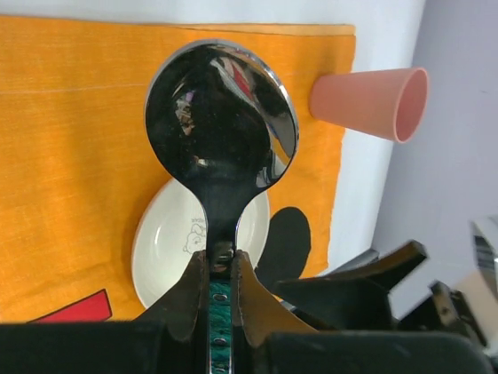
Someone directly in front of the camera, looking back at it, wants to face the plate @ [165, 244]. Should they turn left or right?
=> right
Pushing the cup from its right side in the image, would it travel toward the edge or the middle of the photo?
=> the middle
